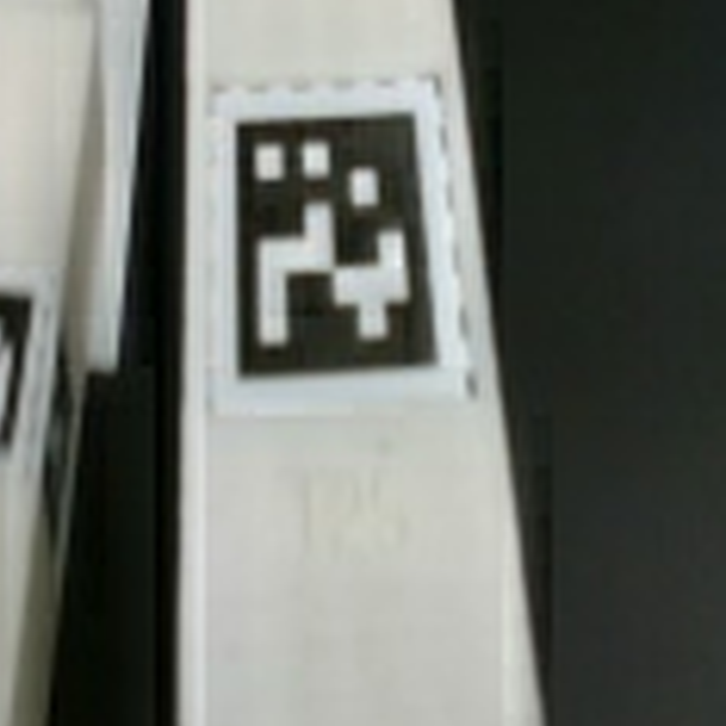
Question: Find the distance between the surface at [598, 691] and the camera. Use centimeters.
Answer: 20.4 centimetres

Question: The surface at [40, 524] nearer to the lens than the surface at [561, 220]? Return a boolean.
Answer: true

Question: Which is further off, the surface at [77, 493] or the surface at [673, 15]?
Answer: the surface at [673, 15]

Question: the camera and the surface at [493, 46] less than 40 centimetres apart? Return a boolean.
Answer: true

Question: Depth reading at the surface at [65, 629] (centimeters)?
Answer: 19.2 centimetres

